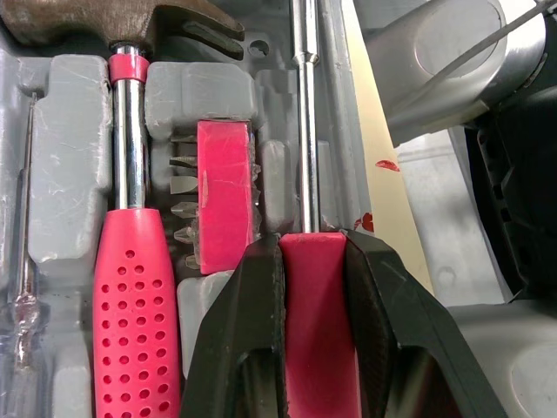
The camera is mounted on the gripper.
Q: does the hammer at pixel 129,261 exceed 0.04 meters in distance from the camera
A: yes
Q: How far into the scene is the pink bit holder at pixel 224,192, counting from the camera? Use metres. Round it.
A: 0.10 meters
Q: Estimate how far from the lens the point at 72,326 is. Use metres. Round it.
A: 0.09 meters
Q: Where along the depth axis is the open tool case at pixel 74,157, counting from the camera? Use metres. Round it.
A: 0.10 meters
